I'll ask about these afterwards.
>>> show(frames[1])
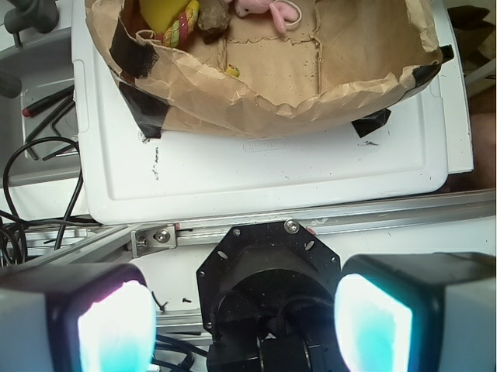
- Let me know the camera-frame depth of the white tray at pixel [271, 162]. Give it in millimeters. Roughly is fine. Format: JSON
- {"answer_mm": 288}
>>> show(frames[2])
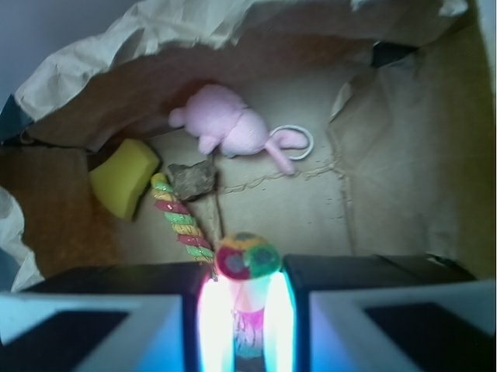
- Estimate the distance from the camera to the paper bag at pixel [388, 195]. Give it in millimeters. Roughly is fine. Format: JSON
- {"answer_mm": 198}
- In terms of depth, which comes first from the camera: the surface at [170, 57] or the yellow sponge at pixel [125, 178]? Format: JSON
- {"answer": "surface at [170, 57]"}
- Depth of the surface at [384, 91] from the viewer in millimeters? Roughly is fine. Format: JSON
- {"answer_mm": 193}
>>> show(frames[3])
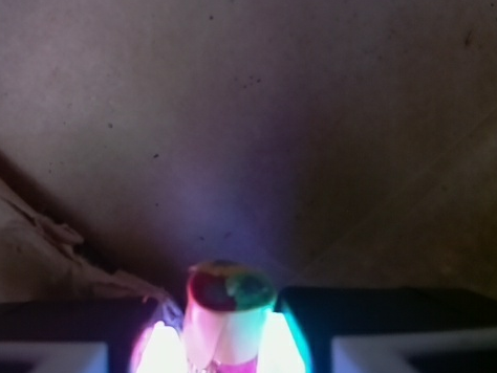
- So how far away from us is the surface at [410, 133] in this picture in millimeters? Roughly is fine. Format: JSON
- {"answer_mm": 70}
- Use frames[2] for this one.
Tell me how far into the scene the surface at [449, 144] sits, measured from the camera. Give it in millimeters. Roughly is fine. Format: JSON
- {"answer_mm": 158}
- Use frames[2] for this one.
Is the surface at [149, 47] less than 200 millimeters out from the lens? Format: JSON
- {"answer": true}
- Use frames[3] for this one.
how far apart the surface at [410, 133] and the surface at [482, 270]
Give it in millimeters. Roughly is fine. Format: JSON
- {"answer_mm": 38}
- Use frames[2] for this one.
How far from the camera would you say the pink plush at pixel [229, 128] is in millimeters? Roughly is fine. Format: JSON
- {"answer_mm": 183}
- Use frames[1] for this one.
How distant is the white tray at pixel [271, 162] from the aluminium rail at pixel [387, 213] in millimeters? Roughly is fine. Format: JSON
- {"answer_mm": 144}
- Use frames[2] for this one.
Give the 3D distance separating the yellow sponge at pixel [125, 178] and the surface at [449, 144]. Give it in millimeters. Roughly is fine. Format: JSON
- {"answer_mm": 229}
